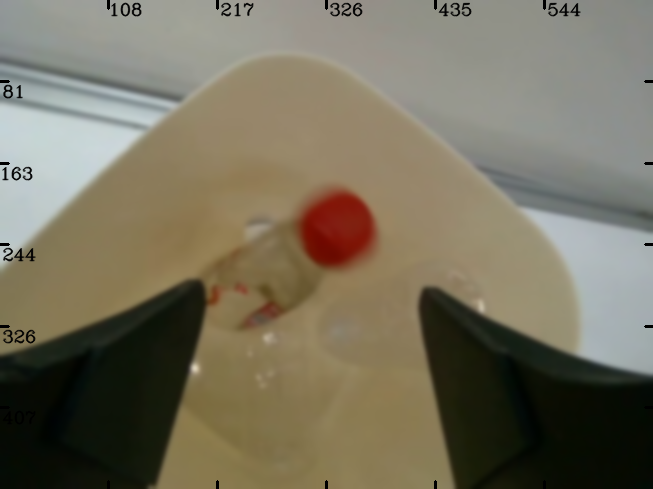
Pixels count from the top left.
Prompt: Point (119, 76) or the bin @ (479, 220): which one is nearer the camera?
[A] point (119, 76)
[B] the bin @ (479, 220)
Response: [B] the bin @ (479, 220)

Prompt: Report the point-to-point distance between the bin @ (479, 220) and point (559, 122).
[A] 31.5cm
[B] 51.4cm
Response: [A] 31.5cm

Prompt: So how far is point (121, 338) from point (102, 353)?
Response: 0.8cm

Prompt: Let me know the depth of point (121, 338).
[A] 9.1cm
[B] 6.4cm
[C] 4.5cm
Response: [A] 9.1cm

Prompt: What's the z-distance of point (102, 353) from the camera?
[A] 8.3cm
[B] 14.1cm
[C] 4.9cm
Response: [A] 8.3cm

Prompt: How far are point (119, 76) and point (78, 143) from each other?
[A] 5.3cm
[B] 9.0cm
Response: [B] 9.0cm

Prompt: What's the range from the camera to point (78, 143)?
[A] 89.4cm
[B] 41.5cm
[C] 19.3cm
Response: [B] 41.5cm

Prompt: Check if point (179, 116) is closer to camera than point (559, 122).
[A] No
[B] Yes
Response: [B] Yes

